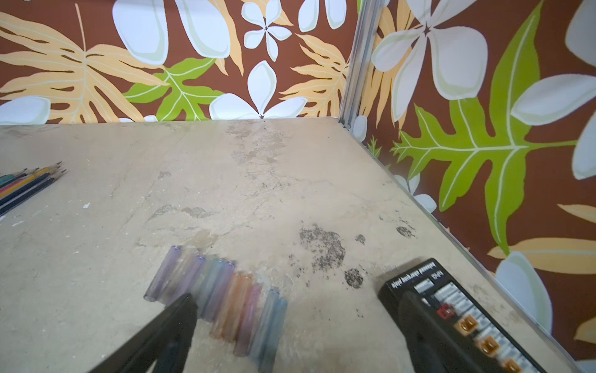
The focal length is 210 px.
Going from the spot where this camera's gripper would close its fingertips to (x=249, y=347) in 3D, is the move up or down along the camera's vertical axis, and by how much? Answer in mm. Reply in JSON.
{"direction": "down", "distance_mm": 61}

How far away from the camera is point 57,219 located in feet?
0.736

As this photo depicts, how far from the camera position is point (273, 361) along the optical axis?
151mm

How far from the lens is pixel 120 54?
0.378 metres

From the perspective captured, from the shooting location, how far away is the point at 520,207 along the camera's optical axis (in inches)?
9.37

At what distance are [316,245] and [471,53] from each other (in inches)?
12.02

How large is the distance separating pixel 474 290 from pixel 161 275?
0.969 ft

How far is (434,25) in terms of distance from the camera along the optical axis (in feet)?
1.039

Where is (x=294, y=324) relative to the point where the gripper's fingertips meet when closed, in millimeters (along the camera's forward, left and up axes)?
(74, 2, -54)

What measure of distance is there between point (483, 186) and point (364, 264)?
19.8 cm

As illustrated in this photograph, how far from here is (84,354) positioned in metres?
0.145

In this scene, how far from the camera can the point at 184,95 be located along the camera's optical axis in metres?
0.443

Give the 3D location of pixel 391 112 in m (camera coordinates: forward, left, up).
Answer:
(0.425, -0.193, 0.138)

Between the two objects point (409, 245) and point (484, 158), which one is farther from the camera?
point (484, 158)

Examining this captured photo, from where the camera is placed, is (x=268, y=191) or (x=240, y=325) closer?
(x=240, y=325)

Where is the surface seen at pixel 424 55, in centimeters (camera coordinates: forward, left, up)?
(33.9, -20.7, 19.7)

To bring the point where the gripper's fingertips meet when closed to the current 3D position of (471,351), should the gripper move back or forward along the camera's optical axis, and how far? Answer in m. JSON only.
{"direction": "back", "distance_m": 0.031}

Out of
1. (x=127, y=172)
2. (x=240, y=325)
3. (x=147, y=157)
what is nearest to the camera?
(x=240, y=325)

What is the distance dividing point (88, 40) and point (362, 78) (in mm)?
530

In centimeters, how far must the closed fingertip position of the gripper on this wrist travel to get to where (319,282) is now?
11.1

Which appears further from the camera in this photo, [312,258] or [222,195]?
[222,195]

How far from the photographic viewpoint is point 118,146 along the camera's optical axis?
1.114 feet

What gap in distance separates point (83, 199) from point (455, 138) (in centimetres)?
49.3

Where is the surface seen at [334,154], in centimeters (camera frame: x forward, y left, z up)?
(37.9, -6.9, 5.3)

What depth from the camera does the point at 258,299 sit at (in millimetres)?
181

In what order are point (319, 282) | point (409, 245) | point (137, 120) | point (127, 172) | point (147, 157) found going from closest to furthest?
point (319, 282), point (409, 245), point (127, 172), point (147, 157), point (137, 120)

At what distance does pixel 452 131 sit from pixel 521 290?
7.88 inches
